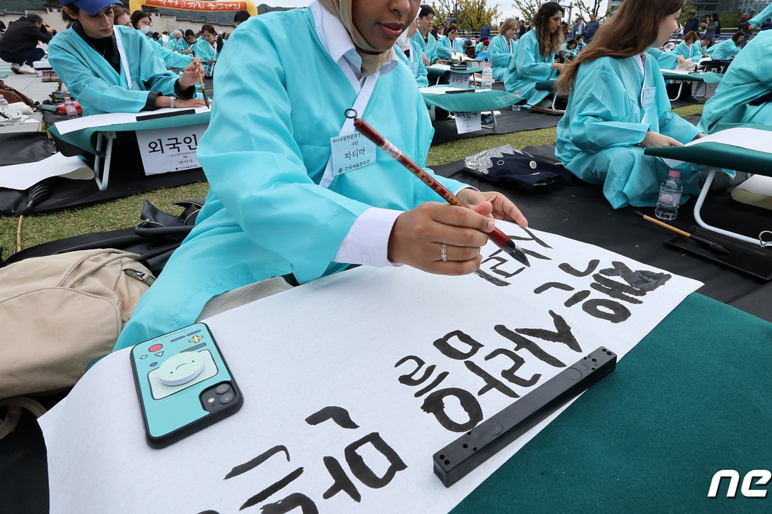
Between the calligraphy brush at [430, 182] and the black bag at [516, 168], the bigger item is the black bag.
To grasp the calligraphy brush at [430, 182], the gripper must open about 11 mm.
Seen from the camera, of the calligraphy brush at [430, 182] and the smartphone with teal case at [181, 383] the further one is the calligraphy brush.
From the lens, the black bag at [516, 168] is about 1819 mm away.
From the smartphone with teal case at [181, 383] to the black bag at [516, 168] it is 1431 mm.
